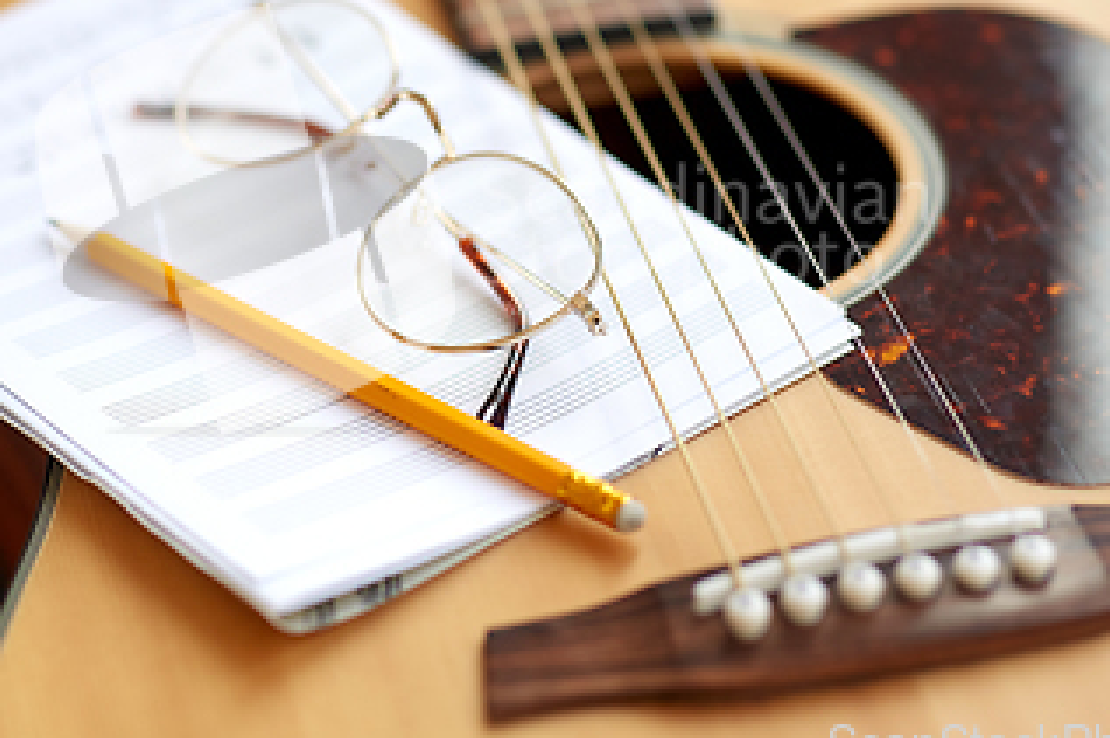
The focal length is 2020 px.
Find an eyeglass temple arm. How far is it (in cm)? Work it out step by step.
Position in the image: (232, 117)
Edge pixels: (134, 106), (330, 131)
Span in pixels = sqrt((330 - 134)**2 + (131 - 106)**2) = 198 px
True span ~ 5.6 cm
Distance from the camera = focal length * true span / span in pixels = 2020 * 5.6 / 198 = 57.1 cm
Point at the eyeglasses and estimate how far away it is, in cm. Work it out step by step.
Position in the image: (432, 218)
Edge pixels: (222, 33), (597, 334)
Span in pixels = sqrt((597 - 222)**2 + (334 - 33)**2) = 481 px
True span ~ 12.6 cm
Distance from the camera = focal length * true span / span in pixels = 2020 * 12.6 / 481 = 52.9 cm
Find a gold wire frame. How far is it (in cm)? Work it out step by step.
Position in the image: (411, 187)
Edge pixels: (225, 29), (600, 330)
Span in pixels = sqrt((600 - 225)**2 + (330 - 29)**2) = 481 px
True span ~ 12.1 cm
Distance from the camera = focal length * true span / span in pixels = 2020 * 12.1 / 481 = 50.8 cm
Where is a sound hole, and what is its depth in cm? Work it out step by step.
Position in the image: (779, 173)
Edge pixels: (604, 103), (891, 222)
Span in pixels = sqrt((891 - 604)**2 + (222 - 103)**2) = 311 px
True span ~ 9.0 cm
Distance from the camera = focal length * true span / span in pixels = 2020 * 9.0 / 311 = 58.5 cm
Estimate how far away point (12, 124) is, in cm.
58.6
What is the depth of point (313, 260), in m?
0.53
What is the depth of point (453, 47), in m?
0.60
